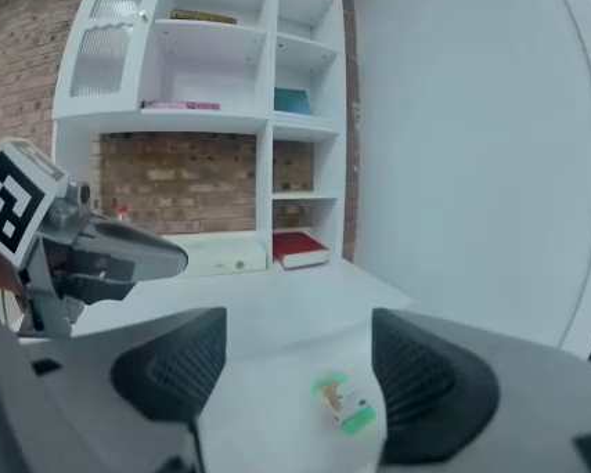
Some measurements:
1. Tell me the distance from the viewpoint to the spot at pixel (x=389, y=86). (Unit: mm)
About 780mm.
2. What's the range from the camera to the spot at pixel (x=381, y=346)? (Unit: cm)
About 8.2cm.
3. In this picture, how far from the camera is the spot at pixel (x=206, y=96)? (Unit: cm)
About 70.4cm.
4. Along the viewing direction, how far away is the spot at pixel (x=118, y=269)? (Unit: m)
About 0.145m.
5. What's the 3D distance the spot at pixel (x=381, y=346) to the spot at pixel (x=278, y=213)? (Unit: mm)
About 957mm.
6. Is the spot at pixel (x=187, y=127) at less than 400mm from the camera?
No.
